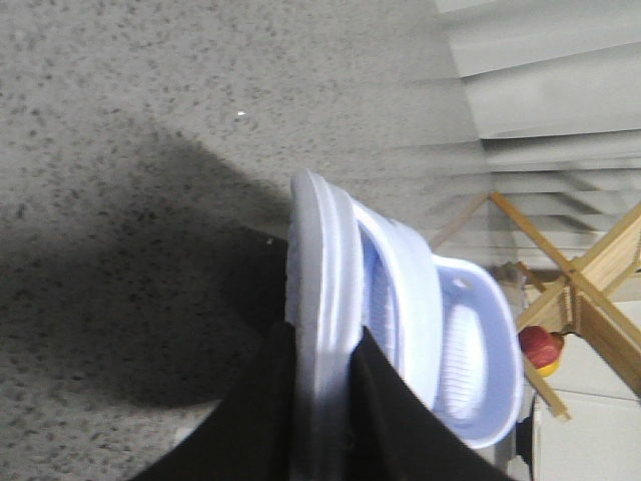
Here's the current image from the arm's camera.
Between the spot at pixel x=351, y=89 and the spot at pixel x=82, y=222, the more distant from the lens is the spot at pixel x=351, y=89.
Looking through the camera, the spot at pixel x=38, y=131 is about 14.2 centimeters away.
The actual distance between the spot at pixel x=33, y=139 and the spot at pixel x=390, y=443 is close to 12.8 centimeters.
